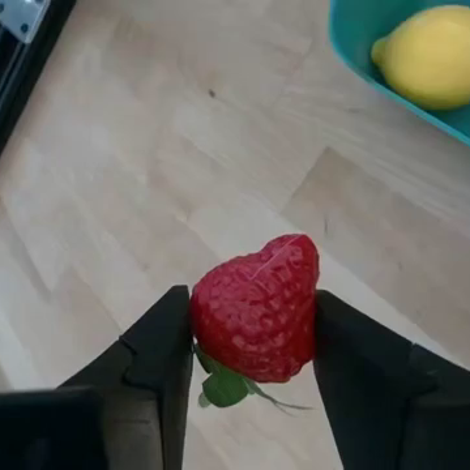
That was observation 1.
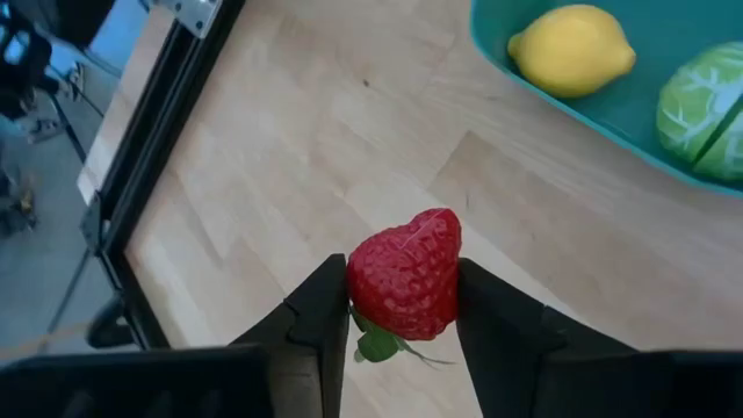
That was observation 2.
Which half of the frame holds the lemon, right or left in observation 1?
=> Right.
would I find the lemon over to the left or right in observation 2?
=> Right.
